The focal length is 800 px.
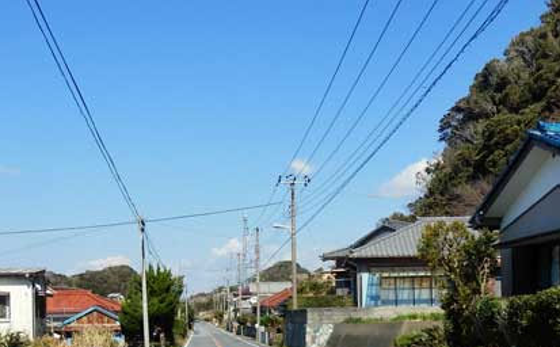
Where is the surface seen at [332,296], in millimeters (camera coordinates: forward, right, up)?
(57571, 3840, -8892)

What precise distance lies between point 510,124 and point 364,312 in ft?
52.3

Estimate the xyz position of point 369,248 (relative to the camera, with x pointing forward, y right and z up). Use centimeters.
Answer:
(4685, 526, -443)

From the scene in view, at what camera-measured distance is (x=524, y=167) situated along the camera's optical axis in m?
20.5

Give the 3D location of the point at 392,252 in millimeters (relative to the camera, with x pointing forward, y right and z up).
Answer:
(45820, 6466, -4568)

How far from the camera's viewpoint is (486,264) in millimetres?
20751

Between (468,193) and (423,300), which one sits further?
(468,193)

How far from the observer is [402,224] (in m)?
55.7

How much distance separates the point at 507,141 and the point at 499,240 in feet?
90.9

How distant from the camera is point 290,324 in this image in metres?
49.3

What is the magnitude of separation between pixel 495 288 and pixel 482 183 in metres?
11.4

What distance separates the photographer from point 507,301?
17392mm

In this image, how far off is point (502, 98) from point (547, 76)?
7712 mm

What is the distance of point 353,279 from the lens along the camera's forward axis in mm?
51527

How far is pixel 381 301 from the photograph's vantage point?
45.9m

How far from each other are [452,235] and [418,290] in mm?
25488

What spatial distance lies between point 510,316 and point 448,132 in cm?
5172

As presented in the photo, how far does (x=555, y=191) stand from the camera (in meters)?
19.0

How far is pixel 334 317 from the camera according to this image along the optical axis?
137 feet
